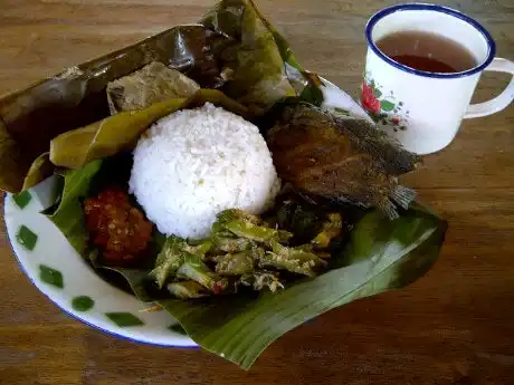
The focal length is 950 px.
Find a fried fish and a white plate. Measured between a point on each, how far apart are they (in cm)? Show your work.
Fried fish: at (341, 159), depth ≈ 64.0 cm
White plate: at (82, 277), depth ≈ 57.8 cm
Difference in the image plane ≈ 17.9 cm
Depth difference = 64.0 - 57.8 = 6.2 cm
Total distance = √(difference in the image plane² + depth difference²) = √(17.9² + 6.2²) = 18.9 cm
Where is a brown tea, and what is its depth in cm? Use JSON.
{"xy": [427, 51], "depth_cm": 68.2}
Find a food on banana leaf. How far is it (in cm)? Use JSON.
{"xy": [235, 265], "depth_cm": 57.8}
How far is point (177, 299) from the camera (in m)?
0.57
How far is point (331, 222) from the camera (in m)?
0.61
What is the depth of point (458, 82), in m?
0.63
